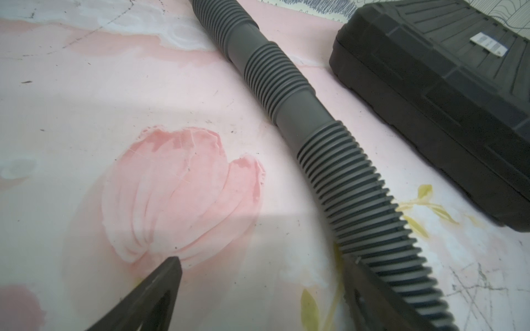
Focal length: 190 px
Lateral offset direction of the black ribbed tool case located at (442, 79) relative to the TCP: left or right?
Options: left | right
right
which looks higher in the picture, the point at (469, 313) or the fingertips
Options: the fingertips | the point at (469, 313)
the fingertips
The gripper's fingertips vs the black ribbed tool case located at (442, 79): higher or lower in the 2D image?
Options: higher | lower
lower
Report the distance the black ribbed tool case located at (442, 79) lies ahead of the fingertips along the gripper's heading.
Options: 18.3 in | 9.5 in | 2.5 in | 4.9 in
4.9 in
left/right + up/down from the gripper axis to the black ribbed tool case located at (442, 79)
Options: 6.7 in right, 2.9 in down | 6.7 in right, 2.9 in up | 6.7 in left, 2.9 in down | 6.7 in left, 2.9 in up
6.7 in right, 2.9 in up
